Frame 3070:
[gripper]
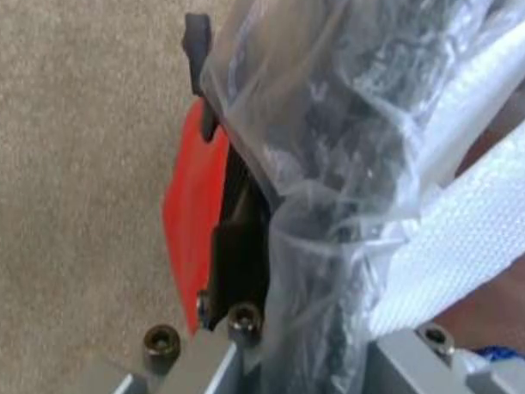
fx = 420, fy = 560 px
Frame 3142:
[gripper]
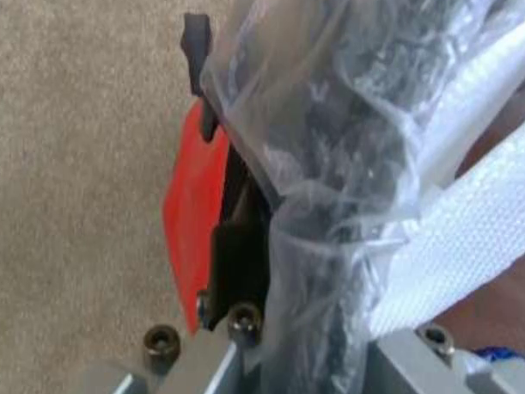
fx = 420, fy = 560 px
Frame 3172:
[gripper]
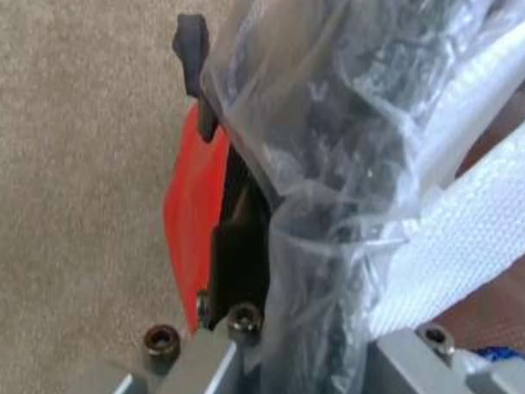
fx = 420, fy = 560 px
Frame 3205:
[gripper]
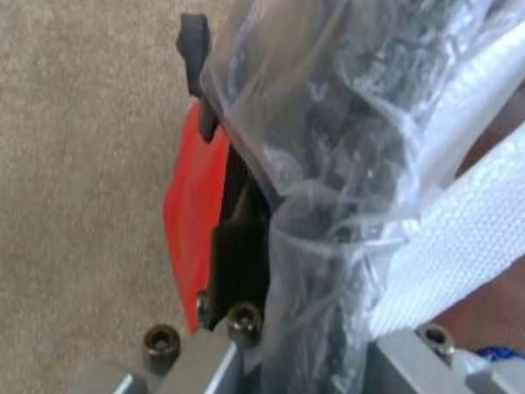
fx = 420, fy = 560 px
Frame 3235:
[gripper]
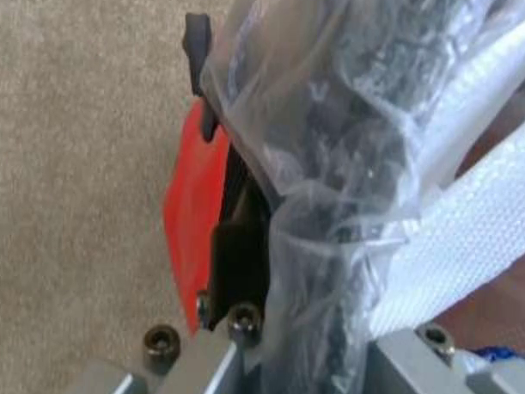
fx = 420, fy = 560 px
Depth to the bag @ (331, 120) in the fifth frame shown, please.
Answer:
It's about 3.5in away.
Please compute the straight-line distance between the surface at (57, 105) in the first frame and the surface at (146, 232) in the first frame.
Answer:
Approximately 4.8in.
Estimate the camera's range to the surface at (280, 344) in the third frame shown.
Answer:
3.6in or so.
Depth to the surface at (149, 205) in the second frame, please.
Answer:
About 16.3in.
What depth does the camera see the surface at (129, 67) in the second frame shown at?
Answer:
Estimated at 16.6in.
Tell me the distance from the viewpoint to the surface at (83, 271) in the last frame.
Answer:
I'd say 14.8in.
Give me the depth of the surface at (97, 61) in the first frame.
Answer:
Roughly 15.8in.
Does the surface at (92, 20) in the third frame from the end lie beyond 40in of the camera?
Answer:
no
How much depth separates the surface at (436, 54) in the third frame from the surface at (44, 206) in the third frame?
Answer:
11.3in, approximately.
